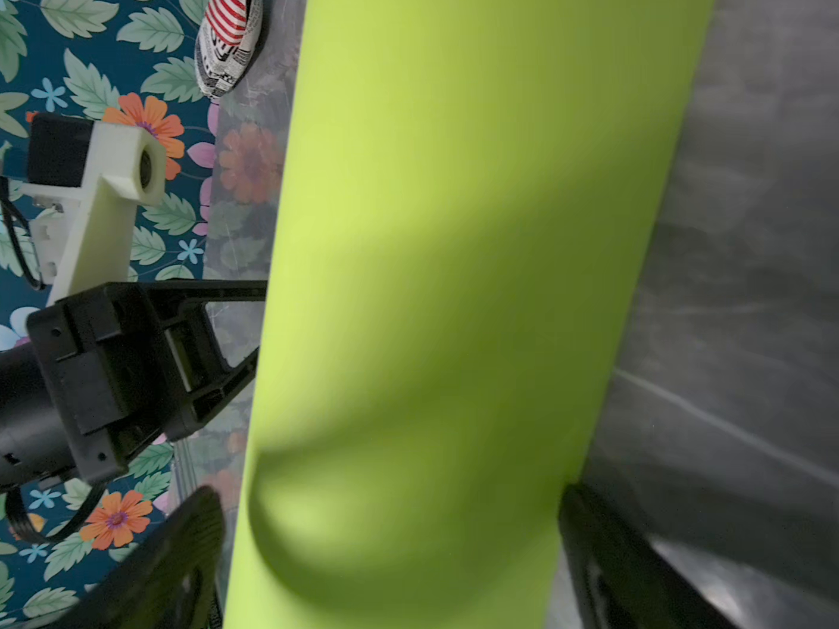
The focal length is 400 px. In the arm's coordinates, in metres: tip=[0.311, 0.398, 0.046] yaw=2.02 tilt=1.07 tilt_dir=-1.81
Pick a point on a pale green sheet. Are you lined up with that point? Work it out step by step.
Pale green sheet: pixel (501, 56)
Where the gripper would land, going straight down: (384, 508)
Error right in the image ≈ 0.045 m
Error up in the image ≈ 0.079 m
Image right, in the arm's axes = (cos(yaw), sin(yaw)) = (cos(2.02), sin(2.02)) = (-0.434, 0.901)
Image up, in the arm's axes = (-sin(yaw), cos(yaw)) = (-0.901, -0.434)
Move = error right × image right + error up × image up = 0.045 × (-0.434, 0.901) + 0.079 × (-0.901, -0.434) = (-0.091, 0.006) m
New position = tip + move = (0.311, 0.398) + (-0.091, 0.006) = (0.220, 0.404) m
Distance to move = √((-0.091)² + 0.006²) = 0.091 m
Lined up (within 0.02 m)? 0.091 ≥ 0.02, so no
